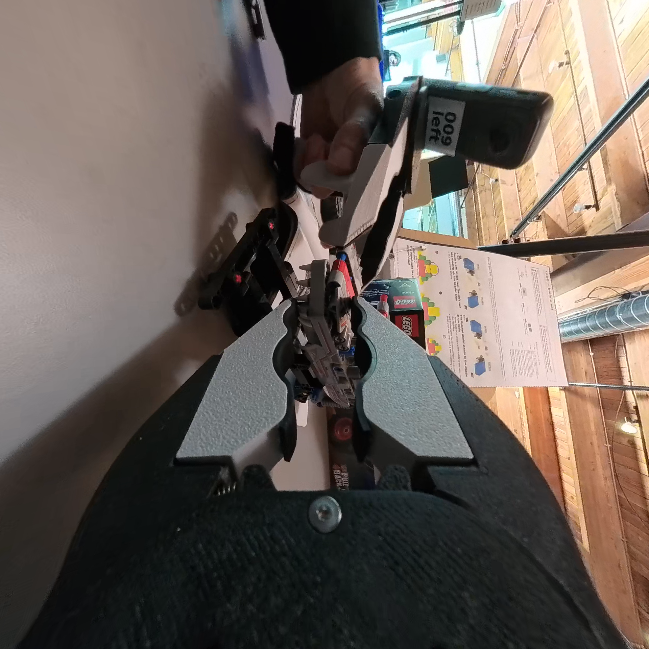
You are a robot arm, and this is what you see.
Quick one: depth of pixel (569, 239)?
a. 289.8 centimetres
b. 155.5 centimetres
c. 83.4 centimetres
c
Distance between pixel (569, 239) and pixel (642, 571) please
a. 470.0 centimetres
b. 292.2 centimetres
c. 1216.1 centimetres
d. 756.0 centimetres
a
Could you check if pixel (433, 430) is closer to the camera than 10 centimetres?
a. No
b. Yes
b
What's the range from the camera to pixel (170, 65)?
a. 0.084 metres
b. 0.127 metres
b
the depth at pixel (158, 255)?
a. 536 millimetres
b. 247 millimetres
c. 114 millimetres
c
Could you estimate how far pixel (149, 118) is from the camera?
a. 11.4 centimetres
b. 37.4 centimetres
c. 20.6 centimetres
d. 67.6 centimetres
a
